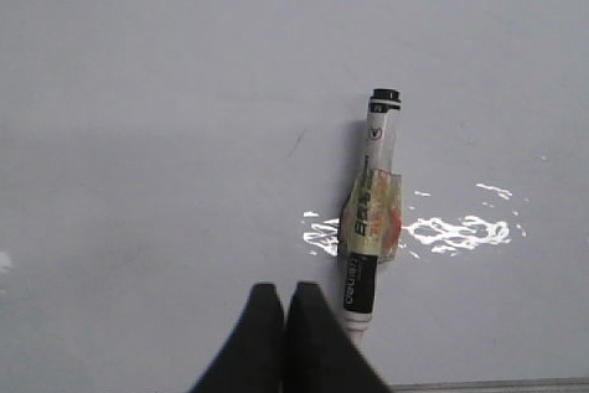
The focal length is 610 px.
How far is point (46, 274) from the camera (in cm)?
30.6
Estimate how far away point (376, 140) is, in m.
0.285
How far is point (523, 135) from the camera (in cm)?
31.8
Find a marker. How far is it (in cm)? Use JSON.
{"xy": [367, 215], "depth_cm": 28.5}
